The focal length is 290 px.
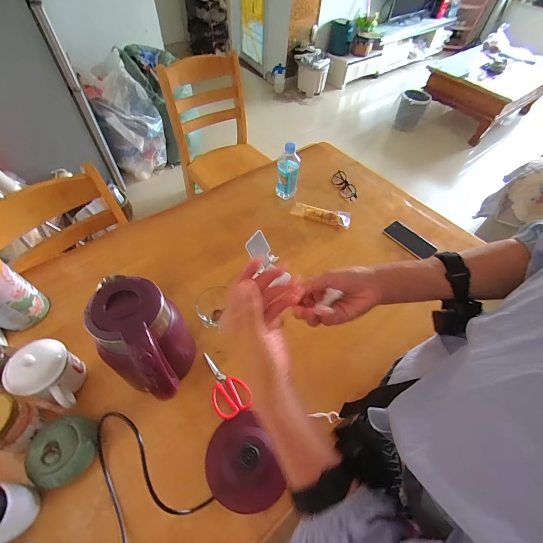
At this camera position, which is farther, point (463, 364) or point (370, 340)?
point (370, 340)

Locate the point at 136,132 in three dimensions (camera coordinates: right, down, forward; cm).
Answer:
(-101.8, -104.5, 214.9)

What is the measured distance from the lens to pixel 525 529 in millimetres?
149

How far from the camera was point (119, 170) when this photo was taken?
2239 millimetres

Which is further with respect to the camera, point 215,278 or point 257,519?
point 215,278

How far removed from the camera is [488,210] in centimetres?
178.2

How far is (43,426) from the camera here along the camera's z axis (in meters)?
0.510

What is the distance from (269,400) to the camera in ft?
0.950

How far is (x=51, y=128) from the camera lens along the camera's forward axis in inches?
68.04

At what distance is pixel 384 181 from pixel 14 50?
184.8cm

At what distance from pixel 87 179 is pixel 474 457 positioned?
1.046 m

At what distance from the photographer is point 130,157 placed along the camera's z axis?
7.485 ft

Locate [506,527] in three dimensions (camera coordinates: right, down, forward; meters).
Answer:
(0.128, 0.140, 0.156)

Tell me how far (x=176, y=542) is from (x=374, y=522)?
379 mm

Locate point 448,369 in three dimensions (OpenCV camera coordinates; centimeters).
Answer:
(18.1, 10.0, 29.2)

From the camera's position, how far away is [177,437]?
546mm

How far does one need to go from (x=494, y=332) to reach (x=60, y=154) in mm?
2353

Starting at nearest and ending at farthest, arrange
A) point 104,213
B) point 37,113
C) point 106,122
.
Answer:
point 104,213 < point 37,113 < point 106,122

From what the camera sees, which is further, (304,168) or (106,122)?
(106,122)

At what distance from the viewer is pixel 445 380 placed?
0.923 feet

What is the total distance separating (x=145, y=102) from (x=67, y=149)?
0.631 metres

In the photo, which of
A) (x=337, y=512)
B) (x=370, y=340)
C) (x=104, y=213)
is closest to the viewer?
(x=337, y=512)

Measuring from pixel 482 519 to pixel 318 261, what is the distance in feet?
2.278
